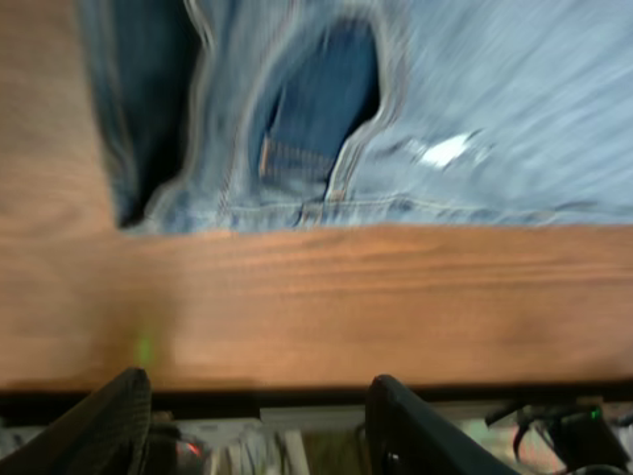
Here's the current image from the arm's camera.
Measured along its longest side, the back pocket is about 0.069 metres.
